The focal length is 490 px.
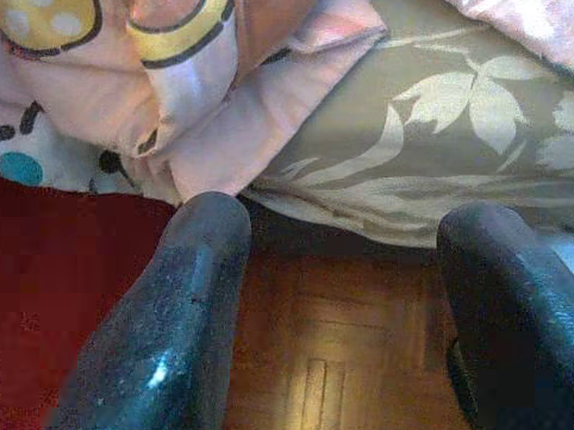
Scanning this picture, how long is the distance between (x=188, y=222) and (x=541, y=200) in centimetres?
31.8

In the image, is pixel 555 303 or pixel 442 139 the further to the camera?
pixel 442 139

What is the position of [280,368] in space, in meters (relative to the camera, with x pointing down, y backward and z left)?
(0.212, -0.667, 0.009)

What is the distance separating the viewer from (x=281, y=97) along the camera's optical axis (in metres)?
0.286

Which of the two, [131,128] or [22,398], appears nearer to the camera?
[131,128]

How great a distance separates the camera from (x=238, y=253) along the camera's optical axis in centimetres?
9.0

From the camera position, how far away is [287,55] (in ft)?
0.894

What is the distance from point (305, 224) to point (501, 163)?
0.739 ft

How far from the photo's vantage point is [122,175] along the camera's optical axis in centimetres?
36.8

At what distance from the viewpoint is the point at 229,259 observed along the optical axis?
3.20 inches

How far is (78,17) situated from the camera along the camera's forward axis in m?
0.251

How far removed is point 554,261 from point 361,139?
0.799 feet

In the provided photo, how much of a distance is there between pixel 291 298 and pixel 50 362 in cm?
32.4

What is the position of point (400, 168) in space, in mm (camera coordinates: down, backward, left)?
(-32, -329, -79)

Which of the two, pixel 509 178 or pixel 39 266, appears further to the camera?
pixel 39 266

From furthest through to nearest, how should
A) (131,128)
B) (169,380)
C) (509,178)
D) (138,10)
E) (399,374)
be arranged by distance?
(399,374)
(509,178)
(131,128)
(138,10)
(169,380)

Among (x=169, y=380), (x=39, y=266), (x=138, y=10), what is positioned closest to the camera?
(x=169, y=380)

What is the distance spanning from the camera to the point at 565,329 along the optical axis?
61mm

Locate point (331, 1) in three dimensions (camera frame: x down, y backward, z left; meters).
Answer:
(-0.120, -0.262, -0.025)

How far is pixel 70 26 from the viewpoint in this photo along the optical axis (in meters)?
0.254

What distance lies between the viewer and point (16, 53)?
0.267 m

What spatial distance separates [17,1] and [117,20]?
0.061 m

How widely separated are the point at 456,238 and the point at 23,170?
29.4cm
